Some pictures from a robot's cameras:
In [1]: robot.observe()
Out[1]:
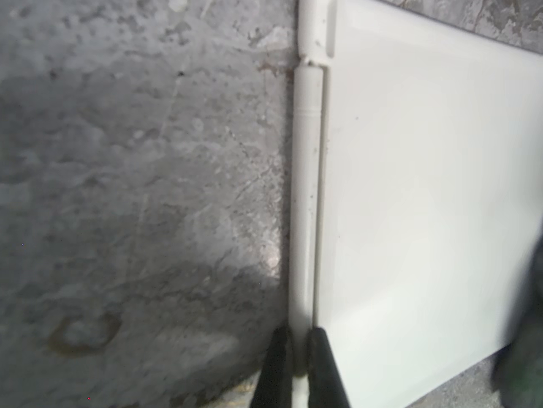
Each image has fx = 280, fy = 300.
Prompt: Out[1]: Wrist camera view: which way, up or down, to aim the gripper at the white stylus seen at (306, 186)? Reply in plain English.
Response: To line up on the white stylus seen at (306, 186), the camera view shows the gripper should go up.

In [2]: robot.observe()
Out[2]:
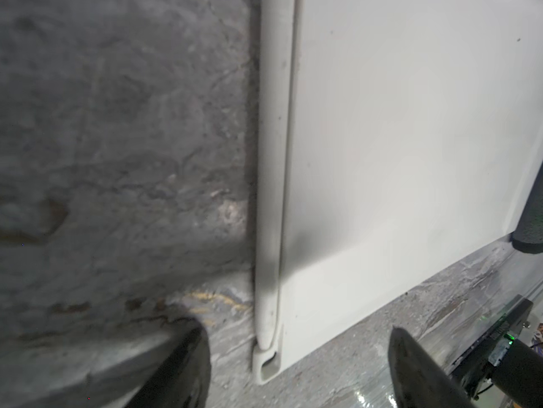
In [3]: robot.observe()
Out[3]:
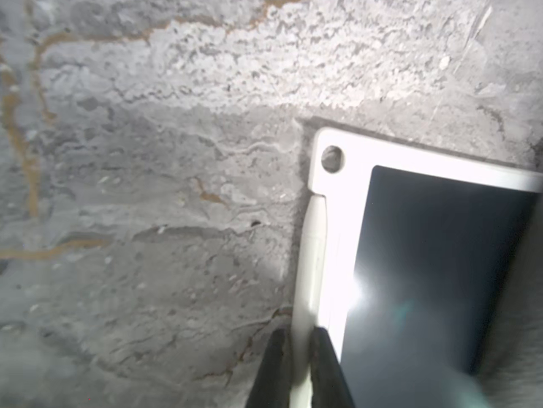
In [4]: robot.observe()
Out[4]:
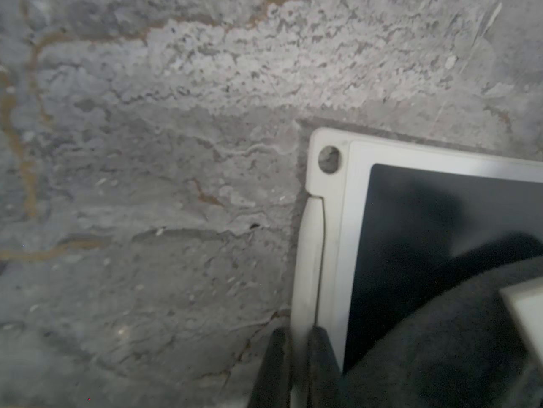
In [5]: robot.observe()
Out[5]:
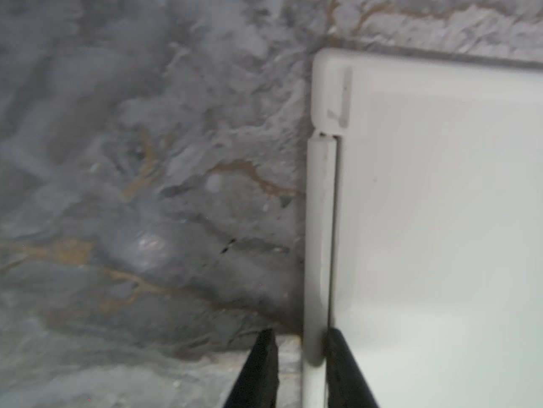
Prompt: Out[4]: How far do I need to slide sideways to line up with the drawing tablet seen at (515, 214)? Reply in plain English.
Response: The lateral move that lines the hand up with the drawing tablet seen at (515, 214) is 0.080 meters right.

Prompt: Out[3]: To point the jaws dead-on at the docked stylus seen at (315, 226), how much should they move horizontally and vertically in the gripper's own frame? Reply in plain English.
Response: To center the docked stylus seen at (315, 226) on the tool axis, the gripper moves 0.004 meters right and 0.041 meters up.

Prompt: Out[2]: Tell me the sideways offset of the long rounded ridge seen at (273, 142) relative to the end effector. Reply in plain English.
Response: The horizontal offset in the image from the tool tip to the long rounded ridge seen at (273, 142) is 0.008 meters left.

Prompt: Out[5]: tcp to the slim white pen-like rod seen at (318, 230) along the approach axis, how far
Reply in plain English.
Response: The forward distance from the fingertips along the gripper's axis to the slim white pen-like rod seen at (318, 230) is 0.013 meters.

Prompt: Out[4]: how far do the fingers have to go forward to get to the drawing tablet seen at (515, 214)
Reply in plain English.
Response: The drawing tablet seen at (515, 214) lies ahead of the gripper tips, along the gripper axis, by 0.029 meters.

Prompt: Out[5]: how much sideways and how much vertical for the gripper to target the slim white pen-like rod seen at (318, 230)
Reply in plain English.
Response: Centering the claw on the slim white pen-like rod seen at (318, 230) means moving it 0.005 meters right and 0.036 meters up.

